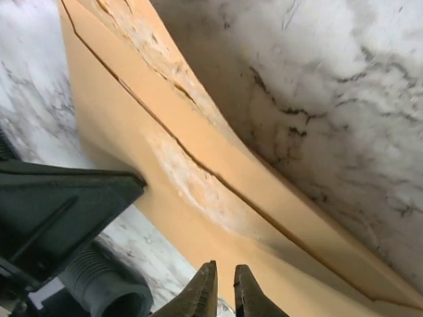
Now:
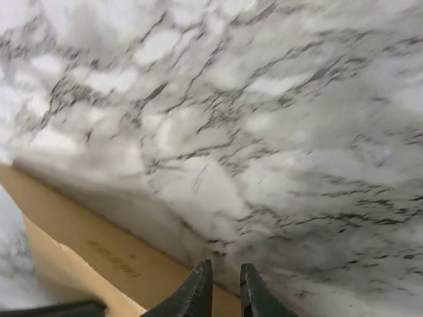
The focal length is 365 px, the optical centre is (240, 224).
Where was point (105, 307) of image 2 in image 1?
[145, 184]
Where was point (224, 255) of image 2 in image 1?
[305, 135]
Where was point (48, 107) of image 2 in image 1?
out of view
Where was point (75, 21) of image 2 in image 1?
out of view
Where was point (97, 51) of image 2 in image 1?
out of view
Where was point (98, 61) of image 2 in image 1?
out of view
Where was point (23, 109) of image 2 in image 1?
out of view
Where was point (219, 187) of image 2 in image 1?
[324, 20]
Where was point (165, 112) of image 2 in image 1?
out of view
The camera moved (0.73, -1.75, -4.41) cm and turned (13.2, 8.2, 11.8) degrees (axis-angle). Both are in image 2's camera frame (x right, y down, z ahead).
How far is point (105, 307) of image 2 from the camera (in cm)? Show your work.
Match in image 1: (145, 184)
Lens distortion: small
Corrected for the turn = (145, 184) rotated by (-13.2, -8.2, -11.8) degrees = (88, 295)
Disparity in x = 88 − 105 = -17 px
Pixels from centre = 88 − 240 = -152 px
Depth = (focal length × move right − pixels from centre × move ahead) ÷ disparity = (365 × 0.73 − (-152) × (-4.41)) ÷ (-17) = (266.45 − 670.32) ÷ (-17) = -403.87 ÷ (-17) = 23.8 cm
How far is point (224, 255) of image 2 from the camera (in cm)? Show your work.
Match in image 1: (305, 135)
Lens distortion: small
Corrected for the turn = (305, 135) rotated by (-13.2, -8.2, -11.8) degrees = (241, 215)
Disparity in y = 215 − 255 = -40 px
Pixels from centre = 215 − 224 = -9 px
Depth = (focal length × move down − pixels from centre × move ahead) ÷ disparity = (365 × (-1.75) − (-9) × (-4.41)) ÷ (-40) = (-638.75 − 39.69) ÷ (-40) = -678.44 ÷ (-40) = 17.0 cm
